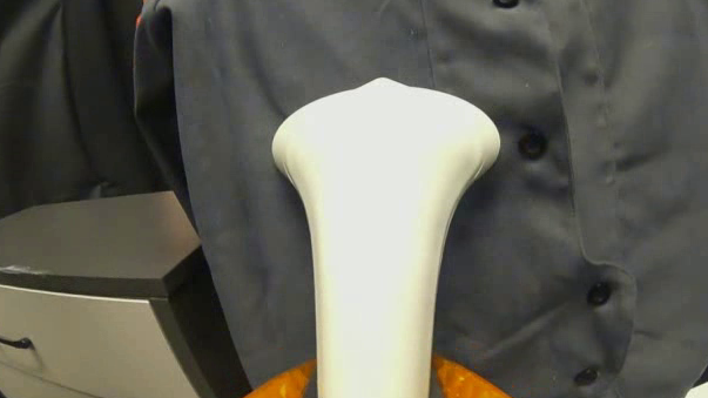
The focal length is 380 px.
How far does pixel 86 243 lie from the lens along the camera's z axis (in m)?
0.318

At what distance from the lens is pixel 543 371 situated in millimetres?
201

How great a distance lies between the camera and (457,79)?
0.638ft

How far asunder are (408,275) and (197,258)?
0.676 feet

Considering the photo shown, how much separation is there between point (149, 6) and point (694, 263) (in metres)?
0.401

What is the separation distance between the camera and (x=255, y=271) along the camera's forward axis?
21.8 centimetres

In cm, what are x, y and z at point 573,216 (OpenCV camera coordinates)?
(12.1, 1.1, 18.9)

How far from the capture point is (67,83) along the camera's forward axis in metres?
0.897

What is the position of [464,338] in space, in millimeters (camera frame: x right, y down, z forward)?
(65, 96, 209)

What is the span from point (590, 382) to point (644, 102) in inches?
8.41

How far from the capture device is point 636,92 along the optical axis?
18.2 cm

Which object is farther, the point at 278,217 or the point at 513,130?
the point at 278,217

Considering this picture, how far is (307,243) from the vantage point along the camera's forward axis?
0.692ft

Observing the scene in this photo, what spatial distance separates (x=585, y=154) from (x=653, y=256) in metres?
0.101

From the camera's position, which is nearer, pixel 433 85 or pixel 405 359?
pixel 405 359

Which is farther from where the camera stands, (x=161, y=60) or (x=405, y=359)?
(x=161, y=60)

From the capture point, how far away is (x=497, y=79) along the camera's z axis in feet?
0.617

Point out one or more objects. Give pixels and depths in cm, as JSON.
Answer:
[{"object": "grey drawer cabinet", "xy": [80, 308], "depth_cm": 24.4}, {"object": "white steamer", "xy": [379, 237], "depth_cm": 12.5}, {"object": "grey shirt", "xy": [338, 26], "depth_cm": 19.7}]
